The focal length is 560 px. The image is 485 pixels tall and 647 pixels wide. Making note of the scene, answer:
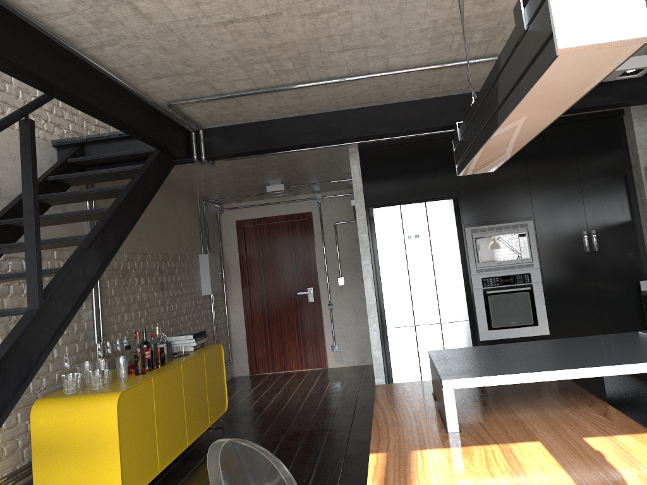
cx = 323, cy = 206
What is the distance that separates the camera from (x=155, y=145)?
356 centimetres

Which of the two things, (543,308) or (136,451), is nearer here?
(136,451)

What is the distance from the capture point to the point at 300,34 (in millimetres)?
2629

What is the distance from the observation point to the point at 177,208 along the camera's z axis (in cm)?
654

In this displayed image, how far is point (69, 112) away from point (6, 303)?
5.46 feet

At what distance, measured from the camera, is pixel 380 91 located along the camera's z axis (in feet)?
11.9

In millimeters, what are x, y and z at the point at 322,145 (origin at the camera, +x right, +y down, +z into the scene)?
(-7, -435, 4007)

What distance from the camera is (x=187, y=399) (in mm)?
4436

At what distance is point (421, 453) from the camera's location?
1.86 m

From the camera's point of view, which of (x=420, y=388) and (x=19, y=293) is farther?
(x=19, y=293)

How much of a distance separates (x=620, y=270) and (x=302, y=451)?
3.03m

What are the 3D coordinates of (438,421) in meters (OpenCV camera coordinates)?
(0.45, 0.85, 2.19)

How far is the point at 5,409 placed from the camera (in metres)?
2.02

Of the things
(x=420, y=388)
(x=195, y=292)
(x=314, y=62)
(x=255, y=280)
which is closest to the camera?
(x=420, y=388)

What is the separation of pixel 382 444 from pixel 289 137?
2442 millimetres

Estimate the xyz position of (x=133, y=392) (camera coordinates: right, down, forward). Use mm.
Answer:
(-1210, 1184, 3551)

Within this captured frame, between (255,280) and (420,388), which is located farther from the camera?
(255,280)

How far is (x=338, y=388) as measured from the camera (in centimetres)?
646

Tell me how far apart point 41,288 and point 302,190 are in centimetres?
549

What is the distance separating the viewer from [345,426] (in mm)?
4870

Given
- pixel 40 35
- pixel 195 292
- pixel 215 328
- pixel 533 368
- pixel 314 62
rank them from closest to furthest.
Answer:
pixel 533 368 → pixel 40 35 → pixel 314 62 → pixel 195 292 → pixel 215 328

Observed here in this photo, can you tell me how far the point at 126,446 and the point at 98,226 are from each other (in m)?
1.46

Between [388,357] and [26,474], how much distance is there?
10.3 feet
